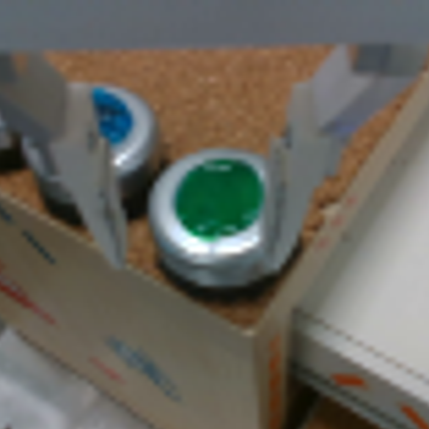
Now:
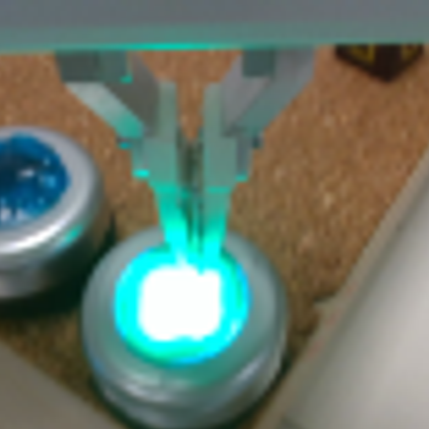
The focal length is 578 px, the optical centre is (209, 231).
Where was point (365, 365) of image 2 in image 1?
[372, 274]
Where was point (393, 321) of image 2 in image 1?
[396, 240]
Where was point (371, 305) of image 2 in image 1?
[378, 227]
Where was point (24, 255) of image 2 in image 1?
[107, 173]
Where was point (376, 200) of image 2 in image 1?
[370, 131]
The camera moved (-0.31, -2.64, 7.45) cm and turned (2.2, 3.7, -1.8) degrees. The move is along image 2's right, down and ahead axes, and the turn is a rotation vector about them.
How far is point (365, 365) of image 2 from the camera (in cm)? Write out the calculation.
Match in image 1: (372, 274)
Lens distortion: small
Without the rotation = (372, 274) rotated by (-2.2, -3.7, 1.8) degrees = (331, 300)
Disparity in y = 300 − 365 = -65 px
Pixels from centre = 300 − 231 = 69 px
Depth = (focal length × move down − pixels from centre × move ahead) / disparity = (578 × (-2.64) − 69 × 7.45) / (-65) = (-1525.92 − 514.05) / (-65) = -2039.97 / (-65) = 31.4 cm
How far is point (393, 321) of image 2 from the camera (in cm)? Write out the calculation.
Match in image 1: (396, 240)
Lens distortion: small
Without the rotation = (396, 240) rotated by (-2.2, -3.7, 1.8) degrees = (355, 267)
Disparity in y = 267 − 321 = -54 px
Pixels from centre = 267 − 231 = 36 px
Depth = (focal length × move down − pixels from centre × move ahead) / disparity = (578 × (-2.64) − 36 × 7.45) / (-54) = (-1525.92 − 268.2) / (-54) = -1794.12 / (-54) = 33.2 cm
